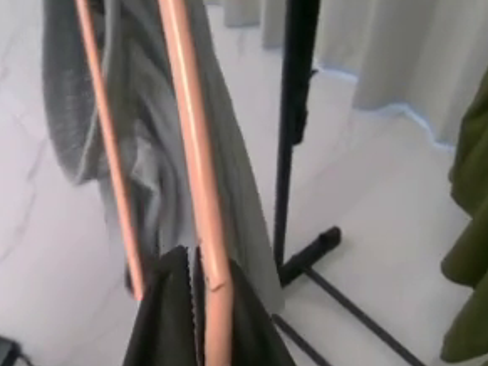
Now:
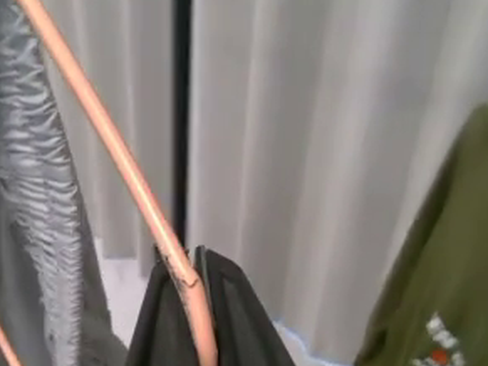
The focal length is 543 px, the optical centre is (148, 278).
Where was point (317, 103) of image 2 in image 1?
out of view
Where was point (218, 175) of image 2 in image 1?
out of view
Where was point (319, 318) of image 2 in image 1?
[461, 92]
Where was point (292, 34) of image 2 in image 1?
out of view
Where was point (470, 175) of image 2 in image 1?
out of view
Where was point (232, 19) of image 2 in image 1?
out of view
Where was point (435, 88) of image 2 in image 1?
out of view
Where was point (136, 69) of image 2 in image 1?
out of view
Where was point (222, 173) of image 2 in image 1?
out of view
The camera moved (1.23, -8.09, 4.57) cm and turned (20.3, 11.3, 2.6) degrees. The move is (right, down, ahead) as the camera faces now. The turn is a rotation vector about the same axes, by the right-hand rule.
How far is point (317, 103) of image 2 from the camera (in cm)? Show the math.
Match in image 1: out of view, so can't triangulate
Estimated depth ≈ 115.6 cm
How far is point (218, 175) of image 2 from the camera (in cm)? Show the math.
Match in image 1: out of view, so can't triangulate
Estimated depth ≈ 145.3 cm
